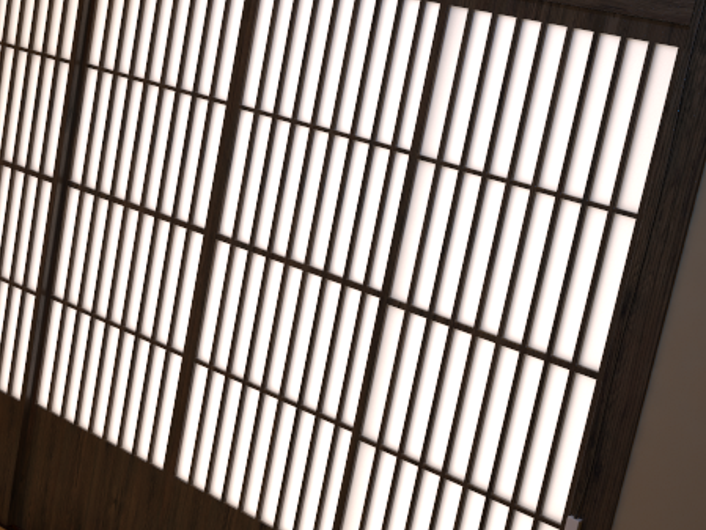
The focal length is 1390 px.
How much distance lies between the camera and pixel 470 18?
344 cm

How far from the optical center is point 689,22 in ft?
10.1

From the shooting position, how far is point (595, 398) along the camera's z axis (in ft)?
10.7

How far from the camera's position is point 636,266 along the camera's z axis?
3.17m

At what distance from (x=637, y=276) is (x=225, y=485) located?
4.81 feet

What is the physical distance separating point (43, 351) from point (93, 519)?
22.7 inches

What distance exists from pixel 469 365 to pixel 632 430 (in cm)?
46

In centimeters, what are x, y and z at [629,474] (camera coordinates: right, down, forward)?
(63, 48, 321)

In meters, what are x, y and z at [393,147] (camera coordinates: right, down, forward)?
(0.10, -0.30, 3.63)

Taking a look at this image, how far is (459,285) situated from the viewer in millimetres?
3484

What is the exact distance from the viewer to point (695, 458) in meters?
3.11

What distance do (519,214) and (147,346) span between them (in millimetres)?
2077

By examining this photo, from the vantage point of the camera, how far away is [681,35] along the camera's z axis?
3.11 metres

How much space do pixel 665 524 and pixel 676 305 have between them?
490 mm

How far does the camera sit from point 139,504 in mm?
4269

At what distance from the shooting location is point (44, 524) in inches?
179

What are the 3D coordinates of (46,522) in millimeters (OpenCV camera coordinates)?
(-1017, 856, 4544)
